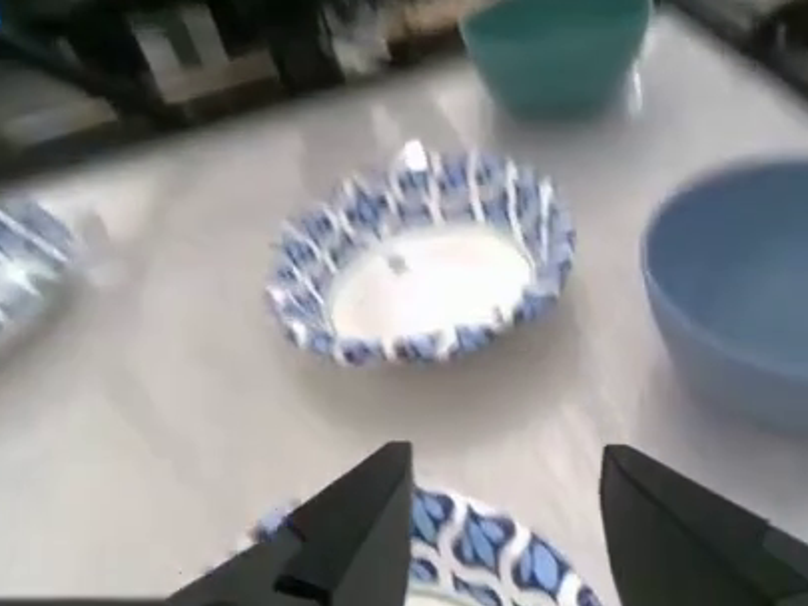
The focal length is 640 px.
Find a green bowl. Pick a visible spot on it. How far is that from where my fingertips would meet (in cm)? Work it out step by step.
Where the fingertips would meet: pixel (505, 469), depth ≈ 10.9 cm
Green bowl: pixel (553, 48), depth ≈ 51.3 cm
Forward = object depth - fingertip depth = 51.3 - 10.9 = 40.4 cm
Right of the fingertips ≈ 7.8 cm
Down from the fingertips ≈ -26.9 cm
Straight-line distance = sqrt(forward^2 + right^2 + down^2) = sqrt(40.4^2 + 7.8^2 + (-26.9)^2) = 49.2 cm
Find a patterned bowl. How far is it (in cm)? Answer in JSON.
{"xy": [425, 260], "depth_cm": 44.0}
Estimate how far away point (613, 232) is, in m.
0.454
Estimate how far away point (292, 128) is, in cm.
64.3
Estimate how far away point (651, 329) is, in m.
0.384
